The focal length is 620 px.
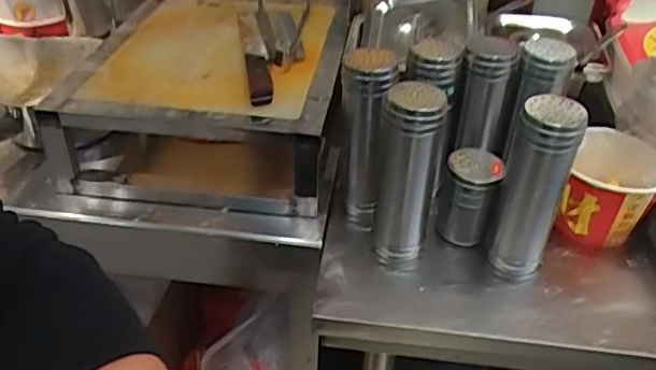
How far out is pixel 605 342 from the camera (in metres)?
0.631

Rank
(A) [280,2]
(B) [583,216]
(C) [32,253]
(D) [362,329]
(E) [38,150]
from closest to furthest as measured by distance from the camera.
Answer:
(C) [32,253] < (D) [362,329] < (B) [583,216] < (E) [38,150] < (A) [280,2]

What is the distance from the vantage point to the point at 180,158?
2.652 feet

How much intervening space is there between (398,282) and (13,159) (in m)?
0.572

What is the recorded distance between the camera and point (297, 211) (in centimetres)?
76.1

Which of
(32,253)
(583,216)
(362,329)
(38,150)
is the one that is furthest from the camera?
(38,150)

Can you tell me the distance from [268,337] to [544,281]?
1.334 feet

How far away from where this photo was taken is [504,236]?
0.696 m

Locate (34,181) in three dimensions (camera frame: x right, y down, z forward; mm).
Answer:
(-401, -5, 853)

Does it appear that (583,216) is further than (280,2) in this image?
No

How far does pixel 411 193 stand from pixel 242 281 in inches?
10.81

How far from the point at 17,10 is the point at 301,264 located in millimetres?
666

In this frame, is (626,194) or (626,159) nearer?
(626,194)

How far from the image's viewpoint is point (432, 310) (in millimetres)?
697

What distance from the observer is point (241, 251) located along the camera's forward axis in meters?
0.769

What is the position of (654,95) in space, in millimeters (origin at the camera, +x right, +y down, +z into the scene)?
(372, -102, 710)

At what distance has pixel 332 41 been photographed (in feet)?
2.771

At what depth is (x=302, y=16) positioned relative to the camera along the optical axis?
86.1 cm

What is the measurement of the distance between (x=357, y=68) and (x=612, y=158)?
0.361 meters

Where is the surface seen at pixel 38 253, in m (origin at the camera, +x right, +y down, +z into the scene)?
(-0.140, 0.033, 0.301)

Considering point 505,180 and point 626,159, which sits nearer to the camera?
point 505,180

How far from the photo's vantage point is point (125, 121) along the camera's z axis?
71.5 cm

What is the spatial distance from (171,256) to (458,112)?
0.397 m
